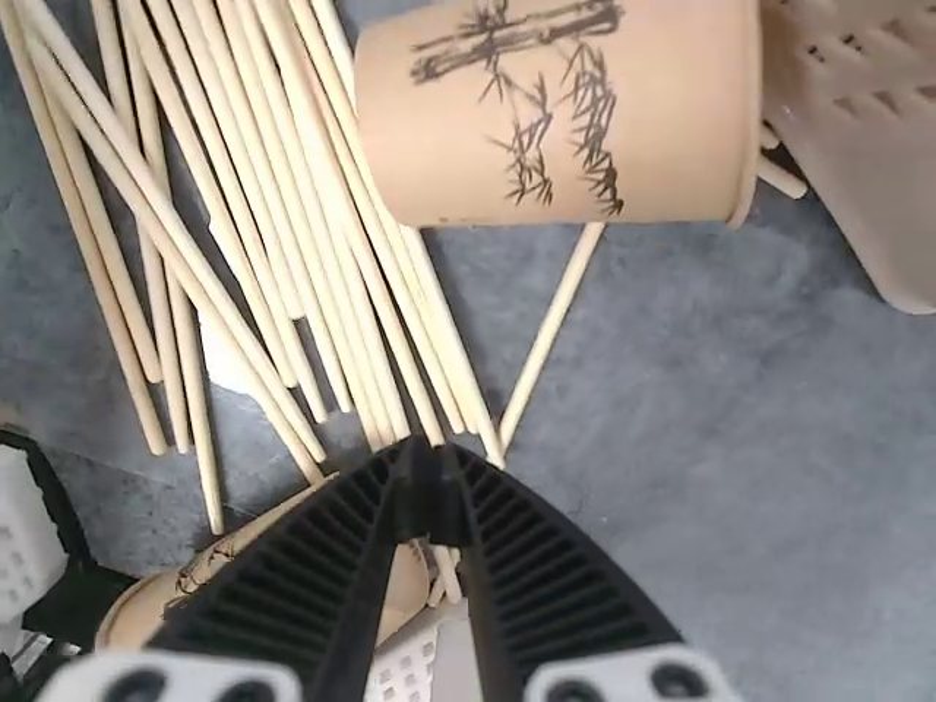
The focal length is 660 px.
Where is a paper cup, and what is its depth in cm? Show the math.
Location: (508, 110)
Endpoints: (360, 114), (760, 110)
Apparent size = sqrt((760 - 360)^2 + (114 - 110)^2) = 400 px
Physical size: about 8.9 cm
Depth = focal length * physical size / apparent size = 660 * 8.9 / 400 = 14.7 cm
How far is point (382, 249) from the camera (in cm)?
22.0
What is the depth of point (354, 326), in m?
0.227
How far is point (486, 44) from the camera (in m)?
0.149
